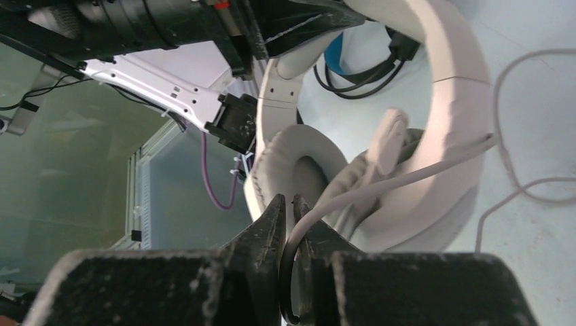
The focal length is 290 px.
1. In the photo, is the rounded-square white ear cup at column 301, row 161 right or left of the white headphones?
Left
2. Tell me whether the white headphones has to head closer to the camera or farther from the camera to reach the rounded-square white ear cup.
Farther
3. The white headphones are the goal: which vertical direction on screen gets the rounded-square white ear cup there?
Down
